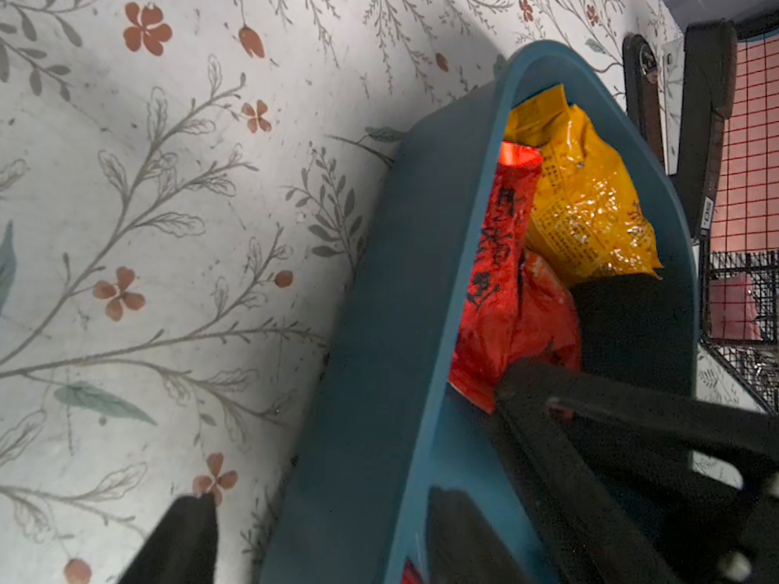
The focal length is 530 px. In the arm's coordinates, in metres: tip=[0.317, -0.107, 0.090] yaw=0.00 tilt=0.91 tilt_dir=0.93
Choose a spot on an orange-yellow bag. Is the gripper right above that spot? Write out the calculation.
Orange-yellow bag: pixel (588, 226)
Where the gripper would land: (159, 454)
Offset right in the image ≈ 0.164 m
Offset up in the image ≈ 0.074 m
Image right, in the arm's axes = (cos(yaw), sin(yaw)) = (cos(0.00), sin(0.00)) = (1.000, 0.000)
Image up, in the arm's axes = (-sin(yaw), cos(yaw)) = (0.000, 1.000)
Move = offset right × image right + offset up × image up = 0.164 × (1.000, 0.000) + 0.074 × (0.000, 1.000) = (0.164, 0.074) m
Goal = tip + move = (0.317, -0.107) + (0.164, 0.074) = (0.481, -0.033) m
Length of the move = √(0.164² + 0.074²) = 0.180 m
Lined up (within 0.02 m)? 0.180 ≥ 0.02, so no
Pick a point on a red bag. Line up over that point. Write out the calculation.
Red bag: pixel (505, 324)
Where the gripper would land: (159, 454)
Offset right in the image ≈ 0.099 m
Offset up in the image ≈ 0.035 m
Image right, in the arm's axes = (cos(yaw), sin(yaw)) = (cos(0.00), sin(0.00)) = (1.000, 0.000)
Image up, in the arm's axes = (-sin(yaw), cos(yaw)) = (0.000, 1.000)
Move = offset right × image right + offset up × image up = 0.099 × (1.000, 0.000) + 0.035 × (0.000, 1.000) = (0.099, 0.035) m
Goal = tip + move = (0.317, -0.107) + (0.099, 0.035) = (0.416, -0.072) m
Length of the move = √(0.099² + 0.035²) = 0.105 m
Lined up already (within 0.02 m)? 0.105 ≥ 0.02, so no
